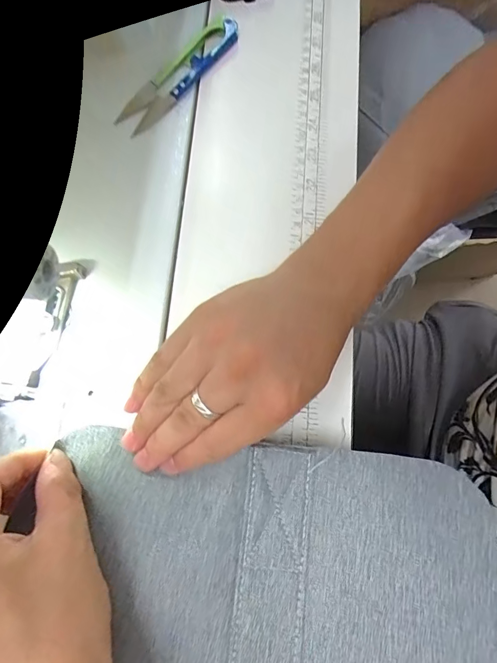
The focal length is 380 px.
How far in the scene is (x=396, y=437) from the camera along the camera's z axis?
39.5 centimetres

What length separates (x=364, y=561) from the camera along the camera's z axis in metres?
0.194

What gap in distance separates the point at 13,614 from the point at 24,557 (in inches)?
0.76

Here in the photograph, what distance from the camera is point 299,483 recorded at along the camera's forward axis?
200 mm

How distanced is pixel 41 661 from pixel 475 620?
0.202 metres

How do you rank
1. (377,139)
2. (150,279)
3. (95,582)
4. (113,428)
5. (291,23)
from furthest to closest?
1. (377,139)
2. (291,23)
3. (150,279)
4. (113,428)
5. (95,582)

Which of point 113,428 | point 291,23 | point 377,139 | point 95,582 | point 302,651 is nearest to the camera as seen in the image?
point 95,582

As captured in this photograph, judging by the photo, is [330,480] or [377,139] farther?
[377,139]

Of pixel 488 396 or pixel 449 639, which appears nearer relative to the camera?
pixel 449 639

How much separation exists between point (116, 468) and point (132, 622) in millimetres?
72

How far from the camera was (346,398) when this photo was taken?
0.771 ft

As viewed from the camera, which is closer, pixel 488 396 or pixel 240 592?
pixel 240 592

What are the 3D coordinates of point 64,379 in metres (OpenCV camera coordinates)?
(-0.114, 0.030, 0.233)

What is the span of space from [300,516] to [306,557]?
0.78 inches

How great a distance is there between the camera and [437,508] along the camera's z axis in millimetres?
205

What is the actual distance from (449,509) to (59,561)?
0.195m

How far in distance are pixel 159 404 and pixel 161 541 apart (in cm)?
6.8

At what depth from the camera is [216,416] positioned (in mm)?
183

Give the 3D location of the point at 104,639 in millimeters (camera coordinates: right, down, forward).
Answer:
(-58, 124, 151)

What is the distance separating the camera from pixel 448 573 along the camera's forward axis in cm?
19.6

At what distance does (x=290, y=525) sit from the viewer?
196mm

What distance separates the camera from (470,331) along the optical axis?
1.345 ft

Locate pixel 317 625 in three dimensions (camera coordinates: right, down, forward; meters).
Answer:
(0.034, 0.146, 0.187)
